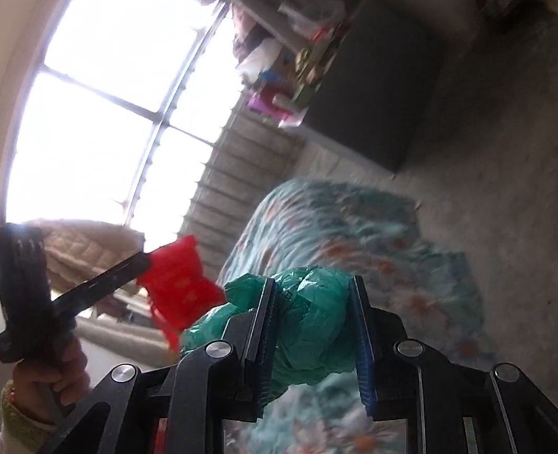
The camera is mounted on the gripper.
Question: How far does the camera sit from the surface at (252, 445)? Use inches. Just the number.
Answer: 12.5

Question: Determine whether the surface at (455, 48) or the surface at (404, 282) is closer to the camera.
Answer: surface at (404, 282)

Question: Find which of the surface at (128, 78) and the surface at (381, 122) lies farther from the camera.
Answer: surface at (128, 78)

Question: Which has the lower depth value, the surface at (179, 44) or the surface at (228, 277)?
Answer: surface at (228, 277)

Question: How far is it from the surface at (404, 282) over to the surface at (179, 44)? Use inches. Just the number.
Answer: 98.4

